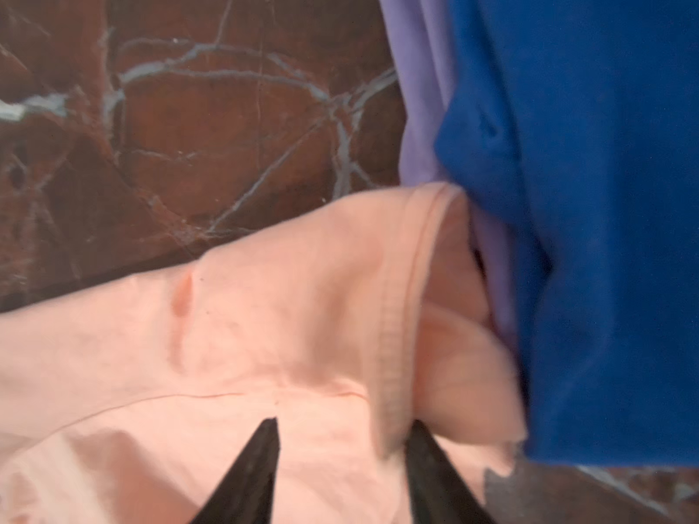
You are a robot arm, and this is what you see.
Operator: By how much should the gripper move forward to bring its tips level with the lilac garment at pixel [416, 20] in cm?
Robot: 4.5 cm.
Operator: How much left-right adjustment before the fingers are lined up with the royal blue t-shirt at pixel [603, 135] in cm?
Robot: Right 5.6 cm.
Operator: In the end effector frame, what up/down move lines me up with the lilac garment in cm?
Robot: Up 10.8 cm.
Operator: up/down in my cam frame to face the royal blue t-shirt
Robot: Up.
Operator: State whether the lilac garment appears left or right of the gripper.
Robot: Right.
